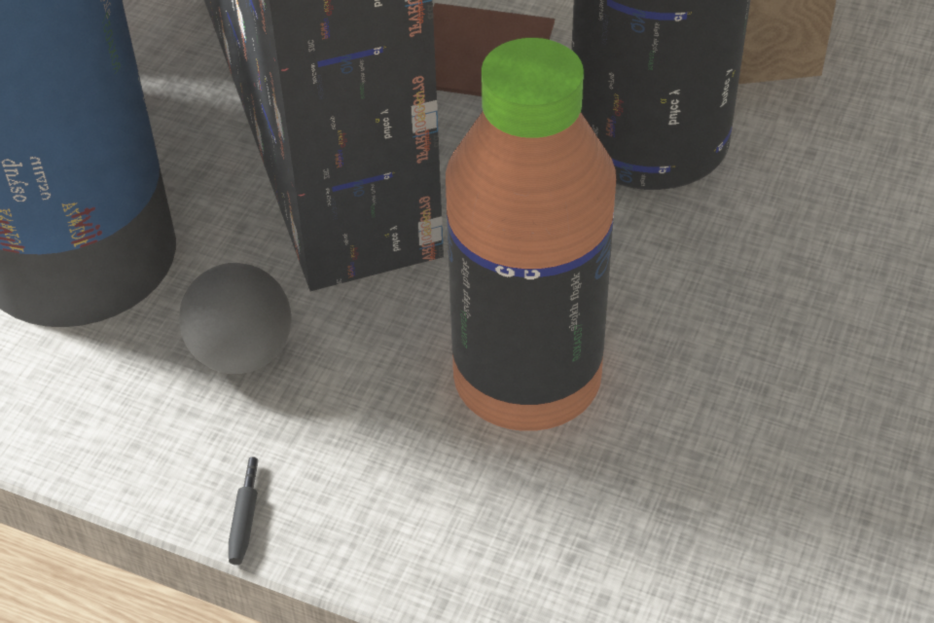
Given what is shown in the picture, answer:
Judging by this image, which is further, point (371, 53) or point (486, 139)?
point (371, 53)

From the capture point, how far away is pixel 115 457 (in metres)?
0.554

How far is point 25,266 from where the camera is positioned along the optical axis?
22.38 inches

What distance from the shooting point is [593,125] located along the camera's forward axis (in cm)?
61.8

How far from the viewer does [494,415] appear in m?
0.556

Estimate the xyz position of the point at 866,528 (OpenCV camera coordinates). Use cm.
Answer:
(13.3, 7.2, 52.9)

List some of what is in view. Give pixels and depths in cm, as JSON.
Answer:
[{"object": "bottle", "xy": [529, 242], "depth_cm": 48.5}]

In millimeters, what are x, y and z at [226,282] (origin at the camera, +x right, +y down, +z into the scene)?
(-84, -10, 553)

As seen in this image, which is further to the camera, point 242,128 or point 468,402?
point 242,128

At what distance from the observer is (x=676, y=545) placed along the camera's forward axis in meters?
0.526

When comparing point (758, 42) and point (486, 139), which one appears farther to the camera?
point (758, 42)

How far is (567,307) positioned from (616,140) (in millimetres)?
125

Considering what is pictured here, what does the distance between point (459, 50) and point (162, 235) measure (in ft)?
0.548

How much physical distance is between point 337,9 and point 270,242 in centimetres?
13.6

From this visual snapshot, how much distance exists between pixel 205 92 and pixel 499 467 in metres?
0.232

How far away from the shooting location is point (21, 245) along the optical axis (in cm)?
56.0

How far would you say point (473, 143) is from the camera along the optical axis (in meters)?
0.486

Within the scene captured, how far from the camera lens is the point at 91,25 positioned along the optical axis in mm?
510
